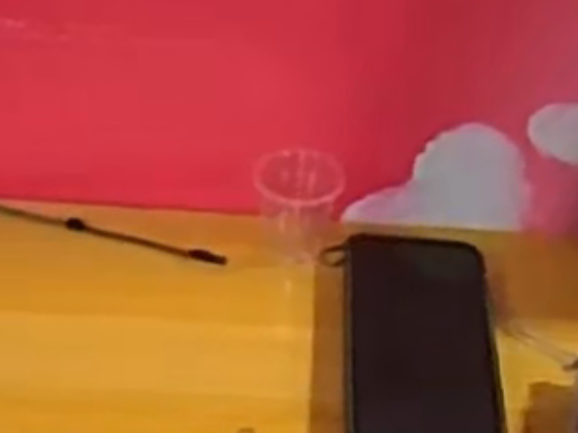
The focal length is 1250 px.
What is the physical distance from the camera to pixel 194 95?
2.553 feet

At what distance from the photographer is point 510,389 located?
2.218 feet

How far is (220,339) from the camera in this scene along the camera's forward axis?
2.334 ft

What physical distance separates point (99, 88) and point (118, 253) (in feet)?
0.34

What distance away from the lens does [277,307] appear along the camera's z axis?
0.74 metres

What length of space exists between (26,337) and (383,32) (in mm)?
276

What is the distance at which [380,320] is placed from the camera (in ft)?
2.24

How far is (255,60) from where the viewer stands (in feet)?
2.53

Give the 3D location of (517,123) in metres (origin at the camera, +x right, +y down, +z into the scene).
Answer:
(0.136, -0.055, 0.750)

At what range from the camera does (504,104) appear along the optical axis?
29.45 inches

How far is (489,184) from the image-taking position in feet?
2.47

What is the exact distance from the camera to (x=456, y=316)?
0.69 meters

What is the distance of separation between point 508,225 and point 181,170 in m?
0.21

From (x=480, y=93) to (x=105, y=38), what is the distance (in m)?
0.23

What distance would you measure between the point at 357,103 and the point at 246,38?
7.9cm

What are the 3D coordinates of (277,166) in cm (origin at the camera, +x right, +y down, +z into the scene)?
(-0.6, -2.9, 72.8)

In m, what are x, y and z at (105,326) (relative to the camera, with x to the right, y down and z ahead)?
(-0.105, 0.062, 0.709)

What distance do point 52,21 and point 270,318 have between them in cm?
21.9
